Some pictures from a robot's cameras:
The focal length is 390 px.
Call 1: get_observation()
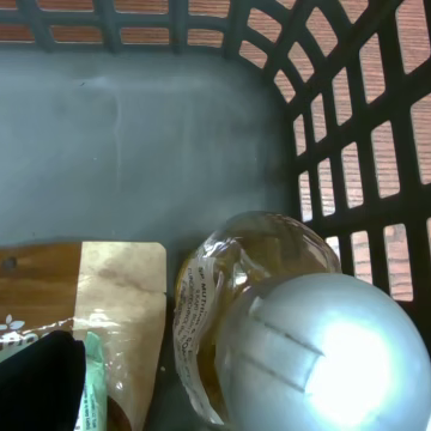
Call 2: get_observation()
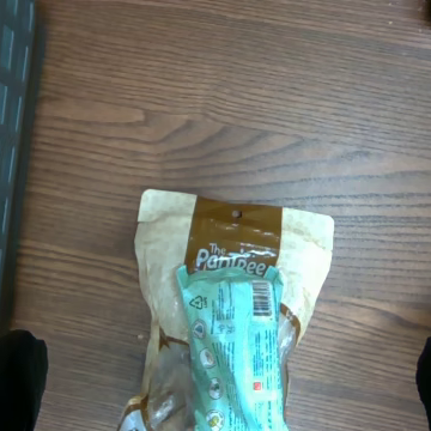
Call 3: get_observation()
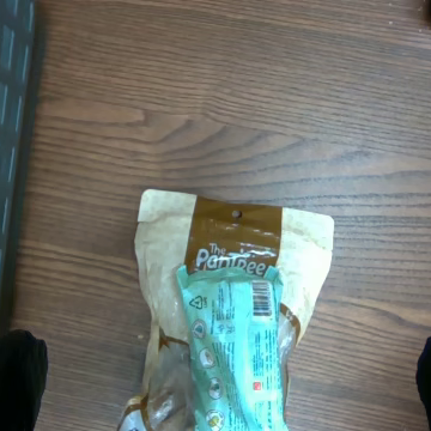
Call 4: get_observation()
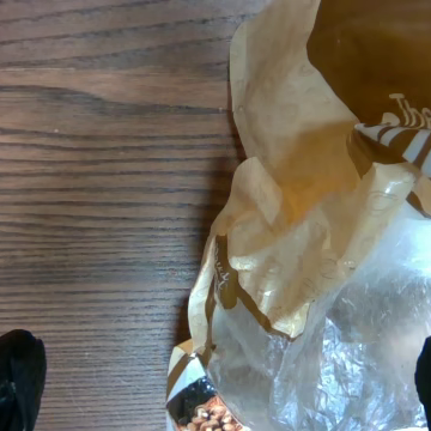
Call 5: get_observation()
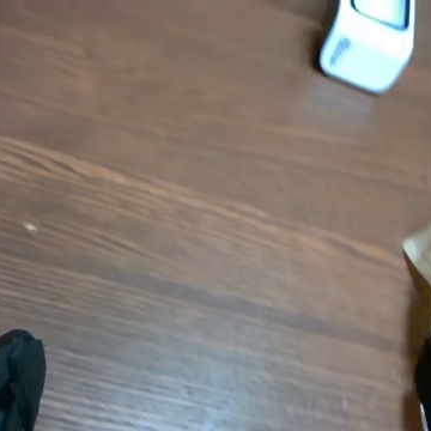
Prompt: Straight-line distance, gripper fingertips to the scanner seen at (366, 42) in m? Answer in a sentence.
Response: I'd put it at 0.404 metres.

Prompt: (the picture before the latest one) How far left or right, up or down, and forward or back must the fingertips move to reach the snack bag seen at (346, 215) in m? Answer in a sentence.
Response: Head 0.027 metres to the right, 0.035 metres up and 0.006 metres forward.

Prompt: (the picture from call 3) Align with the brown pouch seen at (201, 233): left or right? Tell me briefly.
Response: Left, no doubt.

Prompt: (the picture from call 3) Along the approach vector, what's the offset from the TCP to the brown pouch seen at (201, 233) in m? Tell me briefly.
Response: Around 0.186 metres forward.

